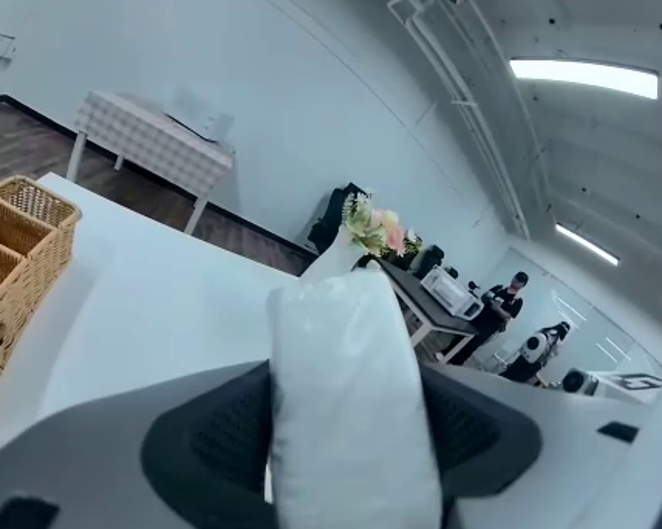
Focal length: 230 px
Between the spot at pixel (444, 307) and the spot at pixel (331, 119), the lens is nearest to the spot at pixel (444, 307).
Measured point to point, the spot at pixel (458, 177) and the spot at pixel (331, 119) are 2.20 meters apart.
Along the camera's viewing axis, the spot at pixel (418, 167) is 2.89 meters out.
The spot at pixel (302, 64) has a depth from the camera of 1.84 meters.
